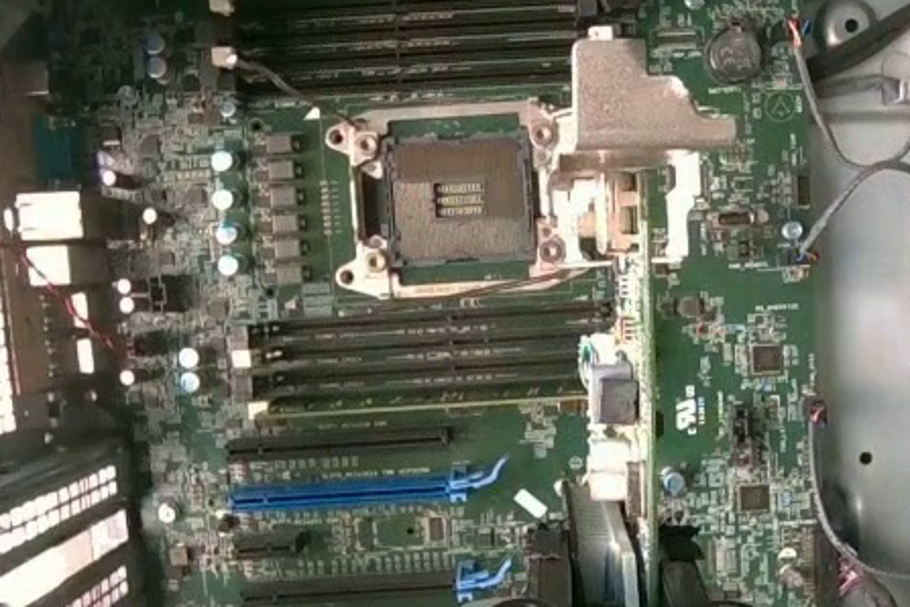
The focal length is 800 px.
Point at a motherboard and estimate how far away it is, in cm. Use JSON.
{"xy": [459, 271], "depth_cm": 32.4}
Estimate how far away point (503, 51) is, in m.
0.316
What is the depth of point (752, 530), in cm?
33.5
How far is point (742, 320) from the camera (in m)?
0.329
